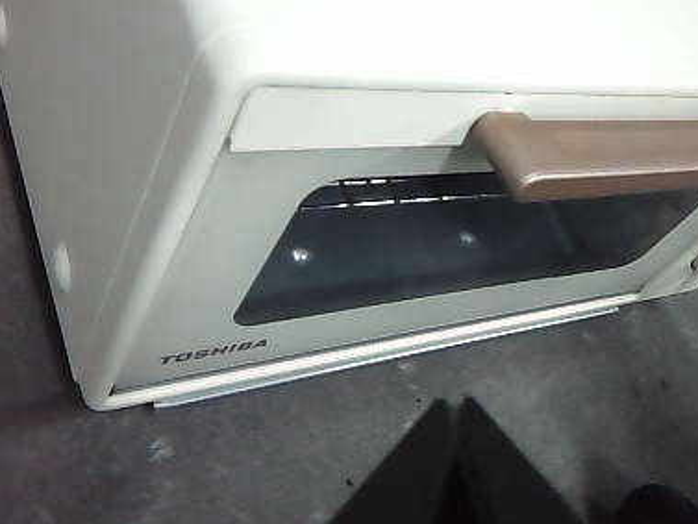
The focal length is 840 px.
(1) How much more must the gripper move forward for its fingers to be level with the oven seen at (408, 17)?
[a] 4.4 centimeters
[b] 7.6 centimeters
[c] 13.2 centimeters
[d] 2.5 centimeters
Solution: [c] 13.2 centimeters
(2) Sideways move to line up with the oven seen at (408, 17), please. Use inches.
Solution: 0.6 inches left
